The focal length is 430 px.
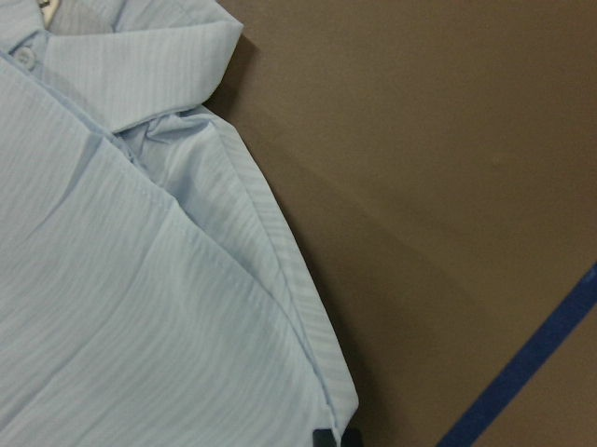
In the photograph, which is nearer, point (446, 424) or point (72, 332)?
point (446, 424)

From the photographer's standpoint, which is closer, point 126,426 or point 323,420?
point 323,420

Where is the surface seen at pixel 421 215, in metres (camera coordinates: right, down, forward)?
(0.051, -0.003, 0.182)

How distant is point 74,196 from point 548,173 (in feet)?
0.704

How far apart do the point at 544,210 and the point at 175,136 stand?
0.163m

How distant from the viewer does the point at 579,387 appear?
0.544ft

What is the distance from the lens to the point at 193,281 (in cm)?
19.2

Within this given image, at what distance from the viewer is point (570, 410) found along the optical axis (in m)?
0.166

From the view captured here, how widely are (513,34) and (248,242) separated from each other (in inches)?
5.55

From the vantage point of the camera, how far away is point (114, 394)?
0.654 ft

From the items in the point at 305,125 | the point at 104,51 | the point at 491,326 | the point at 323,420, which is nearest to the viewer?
the point at 323,420

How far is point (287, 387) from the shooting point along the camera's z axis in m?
0.166

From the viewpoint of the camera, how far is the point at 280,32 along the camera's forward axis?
20.0 centimetres

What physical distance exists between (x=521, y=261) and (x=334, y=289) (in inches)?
3.02

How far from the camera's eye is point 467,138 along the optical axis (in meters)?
0.180

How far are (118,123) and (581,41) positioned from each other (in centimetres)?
20.8

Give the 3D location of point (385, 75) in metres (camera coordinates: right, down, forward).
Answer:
(0.038, -0.064, 0.189)

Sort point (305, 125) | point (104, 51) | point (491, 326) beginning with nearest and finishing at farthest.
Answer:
point (491, 326), point (305, 125), point (104, 51)

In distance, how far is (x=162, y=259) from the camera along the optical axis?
19.9 cm

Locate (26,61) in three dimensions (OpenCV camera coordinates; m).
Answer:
(-0.144, -0.085, 0.226)

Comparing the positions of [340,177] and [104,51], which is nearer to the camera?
[340,177]

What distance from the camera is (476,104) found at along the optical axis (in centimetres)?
18.0
